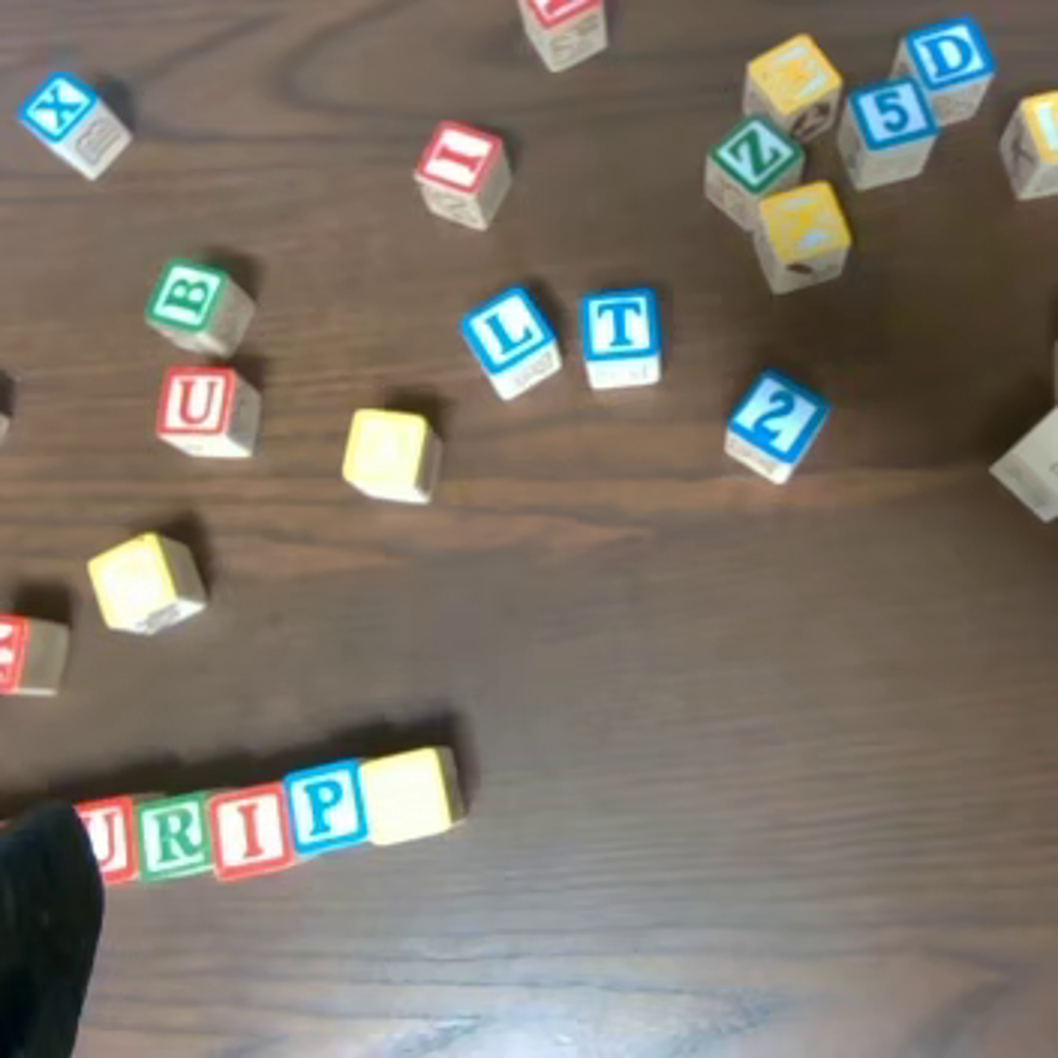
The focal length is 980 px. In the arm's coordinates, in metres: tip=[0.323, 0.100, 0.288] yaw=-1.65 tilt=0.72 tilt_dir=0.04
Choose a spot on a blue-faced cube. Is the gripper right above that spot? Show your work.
Blue-faced cube: at (779, 413)
Going straight down, the gripper lands at: (653, 817)
Error right in the picture ≈ 0.053 m
Error up in the picture ≈ 0.151 m
Picture right, in the arm's axes = (cos(yaw), sin(yaw)) = (cos(-1.65), sin(-1.65)) = (-0.079, -0.997)
Picture up, in the arm's axes = (-sin(yaw), cos(yaw)) = (0.997, -0.079)
Move = error right × picture right + error up × picture up = 0.053 × (-0.079, -0.997) + 0.151 × (0.997, -0.079) = (0.146, -0.065) m
Target = tip + move = (0.323, 0.100) + (0.146, -0.065) = (0.469, 0.035) m
Distance to move = √(0.146² + (-0.065)²) = 0.160 m
Lined up (within 0.02 m)? 0.160 ≥ 0.02, so no
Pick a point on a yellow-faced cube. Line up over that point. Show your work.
Yellow-faced cube: at (392, 455)
Going straight down, the gripper lands at: (653, 817)
Error right in the picture ≈ -0.100 m
Error up in the picture ≈ 0.139 m
Picture right, in the arm's axes = (cos(yaw), sin(yaw)) = (cos(-1.65), sin(-1.65)) = (-0.079, -0.997)
Picture up, in the arm's axes = (-sin(yaw), cos(yaw)) = (0.997, -0.079)
Move = error right × picture right + error up × picture up = -0.100 × (-0.079, -0.997) + 0.139 × (0.997, -0.079) = (0.146, 0.089) m
Target = tip + move = (0.323, 0.100) + (0.146, 0.089) = (0.469, 0.189) m
Distance to move = √(0.146² + 0.089²) = 0.171 m
Already lined up (within 0.02 m)? 0.171 ≥ 0.02, so no
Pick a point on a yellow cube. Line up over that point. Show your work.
Yellow cube: at (413, 804)
Going straight down, the gripper lands at: (653, 817)
Error right in the picture ≈ -0.088 m
Error up in the picture ≈ 0.005 m
Picture right, in the arm's axes = (cos(yaw), sin(yaw)) = (cos(-1.65), sin(-1.65)) = (-0.079, -0.997)
Picture up, in the arm's axes = (-sin(yaw), cos(yaw)) = (0.997, -0.079)
Move = error right × picture right + error up × picture up = -0.088 × (-0.079, -0.997) + 0.005 × (0.997, -0.079) = (0.012, 0.087) m
Target = tip + move = (0.323, 0.100) + (0.012, 0.087) = (0.335, 0.187) m
Distance to move = √(0.012² + 0.087²) = 0.088 m
Already lined up (within 0.02 m)? 0.088 ≥ 0.02, so no
